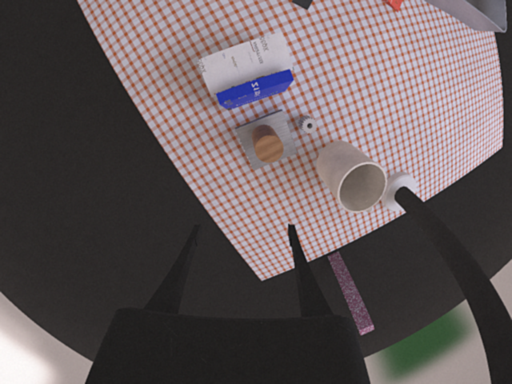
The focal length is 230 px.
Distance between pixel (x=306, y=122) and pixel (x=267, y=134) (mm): 81
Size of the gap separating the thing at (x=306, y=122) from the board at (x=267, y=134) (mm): 18
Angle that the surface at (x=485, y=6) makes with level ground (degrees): 90
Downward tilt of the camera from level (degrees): 61
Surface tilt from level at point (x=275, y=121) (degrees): 0
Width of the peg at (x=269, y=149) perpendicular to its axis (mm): 39
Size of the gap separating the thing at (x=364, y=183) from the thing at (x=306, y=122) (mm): 44
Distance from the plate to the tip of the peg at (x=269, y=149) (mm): 66
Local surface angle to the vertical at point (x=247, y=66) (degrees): 90
